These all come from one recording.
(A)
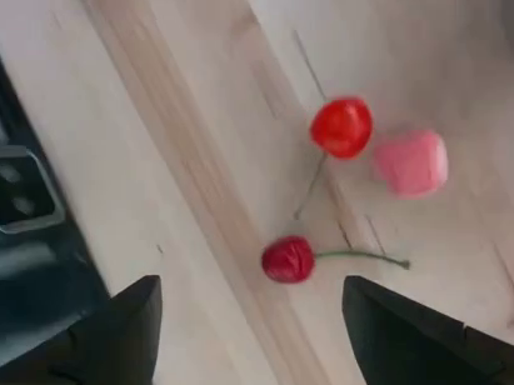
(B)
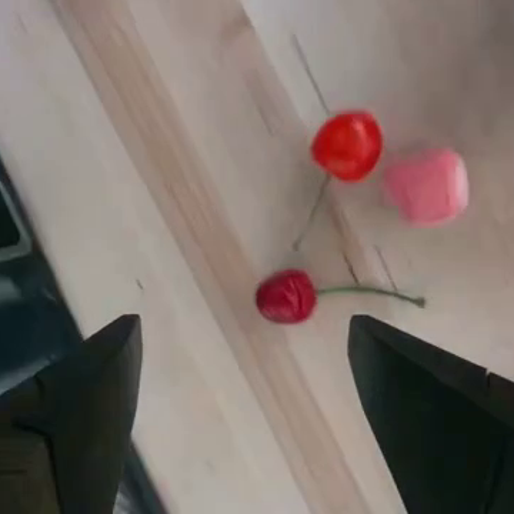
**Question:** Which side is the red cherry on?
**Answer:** Right

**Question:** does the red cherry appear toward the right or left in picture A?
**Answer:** Right

